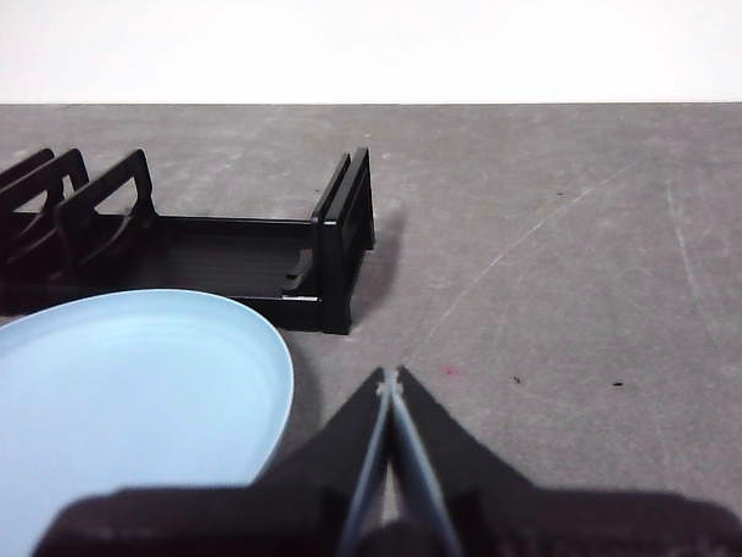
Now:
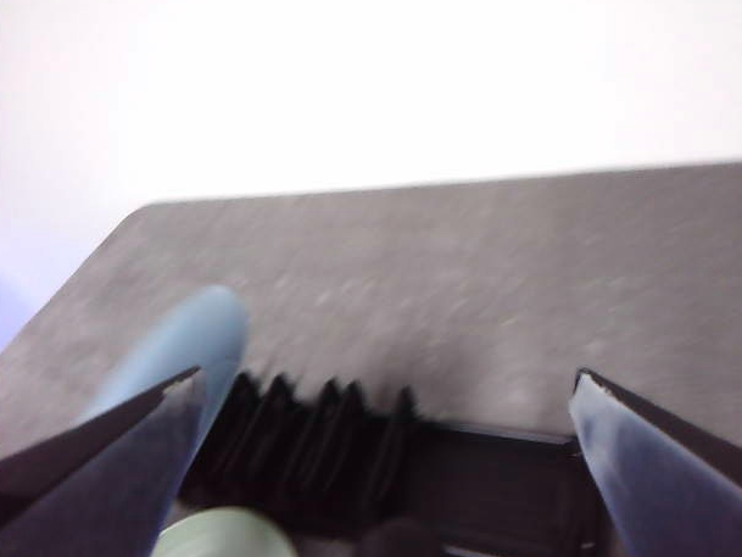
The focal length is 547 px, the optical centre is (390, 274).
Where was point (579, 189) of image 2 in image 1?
[362, 111]
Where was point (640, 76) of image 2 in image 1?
[415, 8]
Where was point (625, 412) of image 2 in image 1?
on the gripper
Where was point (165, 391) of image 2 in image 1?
on the gripper
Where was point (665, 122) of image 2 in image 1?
[436, 59]
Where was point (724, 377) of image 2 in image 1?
[469, 199]
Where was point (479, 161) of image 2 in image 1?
[271, 83]
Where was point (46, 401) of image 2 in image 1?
out of view
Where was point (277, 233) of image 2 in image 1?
[29, 124]
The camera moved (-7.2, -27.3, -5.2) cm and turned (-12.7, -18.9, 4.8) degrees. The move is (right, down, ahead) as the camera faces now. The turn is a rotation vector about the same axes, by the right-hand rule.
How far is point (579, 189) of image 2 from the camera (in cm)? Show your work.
Match in image 1: (362, 111)
Lens distortion: small
Without the rotation = (362, 111) rotated by (12.7, 18.9, -4.8) degrees = (532, -48)
Disparity in y = -48 - 189 = -237 px
Pixels from centre = -48 - 274 = -322 px
Depth = (focal length × move down - pixels from centre × move ahead) / disparity = (547 × (-27.3) - (-322) × (-5.2)) / (-237) = (-14933.1 - 1674.4) / (-237) = -16607.5 / (-237) = 70.1 cm
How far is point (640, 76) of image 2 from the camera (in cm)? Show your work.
Match in image 1: (415, 8)
Lens distortion: small
Without the rotation = (415, 8) rotated by (12.7, 18.9, -4.8) degrees = (591, -202)
Disparity in y = -202 - 76 = -278 px
Pixels from centre = -202 - 274 = -476 px
Depth = (focal length × move down - pixels from centre × move ahead) / disparity = (547 × (-27.3) - (-476) × (-5.2)) / (-278) = (-14933.1 - 2475.2) / (-278) = -17408.3 / (-278) = 62.6 cm
